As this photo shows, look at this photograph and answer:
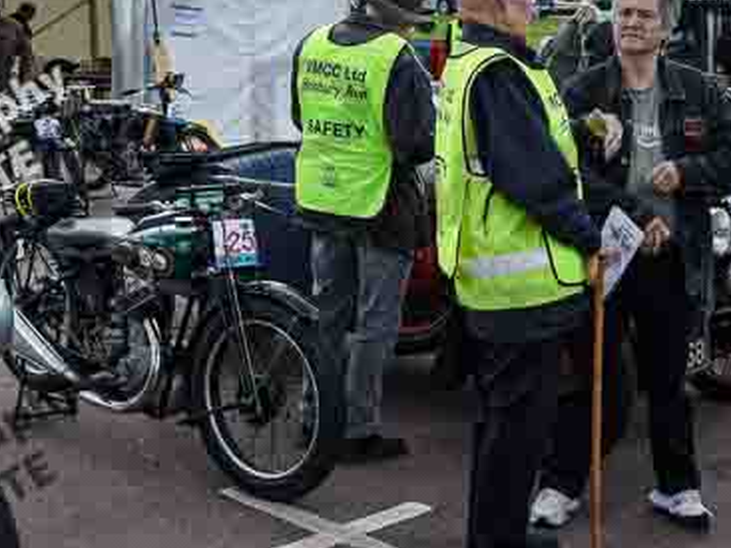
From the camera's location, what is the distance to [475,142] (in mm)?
3562

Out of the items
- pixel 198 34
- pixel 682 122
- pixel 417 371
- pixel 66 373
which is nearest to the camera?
pixel 682 122

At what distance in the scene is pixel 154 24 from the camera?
14358 mm

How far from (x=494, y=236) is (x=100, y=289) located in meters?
2.35

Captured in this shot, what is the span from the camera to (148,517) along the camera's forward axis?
4610mm

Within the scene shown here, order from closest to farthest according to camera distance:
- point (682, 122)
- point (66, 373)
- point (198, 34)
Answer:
point (682, 122), point (66, 373), point (198, 34)

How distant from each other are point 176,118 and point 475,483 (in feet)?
31.7

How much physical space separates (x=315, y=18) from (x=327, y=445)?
1162 cm

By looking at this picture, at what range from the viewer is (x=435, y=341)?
5.84 meters

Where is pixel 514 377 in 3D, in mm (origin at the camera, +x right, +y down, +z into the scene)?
(409, 282, 3649)

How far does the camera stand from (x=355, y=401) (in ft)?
16.7

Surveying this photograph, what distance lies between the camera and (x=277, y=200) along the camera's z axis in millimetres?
5872

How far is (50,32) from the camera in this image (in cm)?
1849

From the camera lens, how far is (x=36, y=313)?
5.72 meters

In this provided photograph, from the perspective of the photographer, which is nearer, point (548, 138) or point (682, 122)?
point (548, 138)

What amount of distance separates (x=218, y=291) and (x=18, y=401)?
143 centimetres

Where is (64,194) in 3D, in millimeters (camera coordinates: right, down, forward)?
(-1293, -346, 5802)

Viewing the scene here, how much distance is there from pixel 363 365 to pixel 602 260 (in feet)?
4.80

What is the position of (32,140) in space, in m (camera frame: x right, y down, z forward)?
(-2.89, -1.17, 11.71)

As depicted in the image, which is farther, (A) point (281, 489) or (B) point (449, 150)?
(A) point (281, 489)

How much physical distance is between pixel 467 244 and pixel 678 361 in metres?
1.14

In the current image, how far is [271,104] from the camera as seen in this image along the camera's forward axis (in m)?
15.8

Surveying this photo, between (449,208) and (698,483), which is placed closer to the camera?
(449,208)
